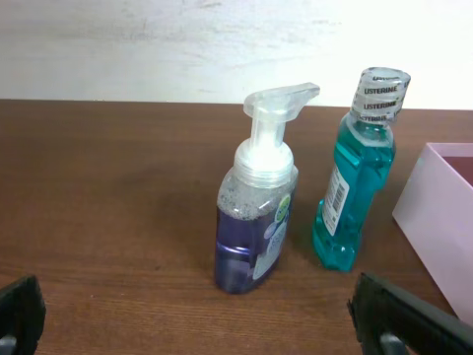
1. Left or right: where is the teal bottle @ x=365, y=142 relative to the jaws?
right
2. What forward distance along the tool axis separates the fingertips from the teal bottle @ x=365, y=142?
about 5.8 inches
